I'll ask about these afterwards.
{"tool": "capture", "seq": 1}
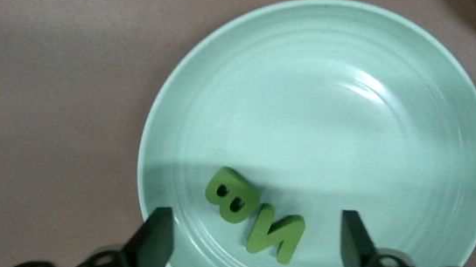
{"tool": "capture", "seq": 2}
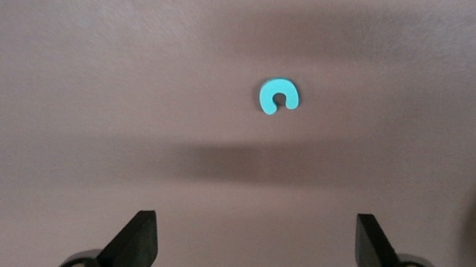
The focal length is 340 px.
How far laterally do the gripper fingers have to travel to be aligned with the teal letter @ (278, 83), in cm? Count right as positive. +1
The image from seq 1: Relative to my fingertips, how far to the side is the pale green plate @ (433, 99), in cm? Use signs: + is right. +10
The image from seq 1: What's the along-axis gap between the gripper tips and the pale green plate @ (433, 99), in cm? 4
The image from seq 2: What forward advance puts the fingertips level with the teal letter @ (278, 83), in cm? 5
